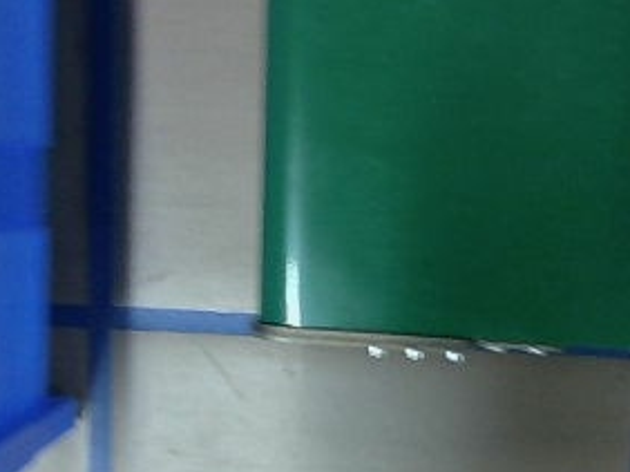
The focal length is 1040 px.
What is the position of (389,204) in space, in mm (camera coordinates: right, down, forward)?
(27, -11, 376)

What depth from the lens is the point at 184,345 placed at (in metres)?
0.454

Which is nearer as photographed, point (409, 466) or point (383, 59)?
point (383, 59)

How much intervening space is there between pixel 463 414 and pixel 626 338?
0.100 m

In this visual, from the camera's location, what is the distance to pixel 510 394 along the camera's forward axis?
447mm

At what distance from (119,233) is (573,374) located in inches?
8.09

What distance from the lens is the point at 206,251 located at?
0.451 meters

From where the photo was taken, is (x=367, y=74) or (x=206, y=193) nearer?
(x=367, y=74)

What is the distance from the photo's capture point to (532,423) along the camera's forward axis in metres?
0.447

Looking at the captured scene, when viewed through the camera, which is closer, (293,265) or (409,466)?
(293,265)

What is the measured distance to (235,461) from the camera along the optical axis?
1.496 ft

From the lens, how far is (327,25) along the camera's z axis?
0.374 meters

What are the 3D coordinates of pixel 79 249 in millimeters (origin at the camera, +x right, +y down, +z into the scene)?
(-100, 6, 454)

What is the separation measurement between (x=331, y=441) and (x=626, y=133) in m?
0.184

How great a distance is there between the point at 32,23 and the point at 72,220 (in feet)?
0.273

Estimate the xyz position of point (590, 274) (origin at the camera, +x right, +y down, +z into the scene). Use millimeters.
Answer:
(100, 14, 372)

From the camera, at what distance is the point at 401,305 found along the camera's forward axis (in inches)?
14.83

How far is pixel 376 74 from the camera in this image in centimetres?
37.4

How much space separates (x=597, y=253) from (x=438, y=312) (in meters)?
0.061

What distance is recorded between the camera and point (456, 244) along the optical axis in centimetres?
37.5

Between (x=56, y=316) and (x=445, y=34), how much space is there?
8.15 inches
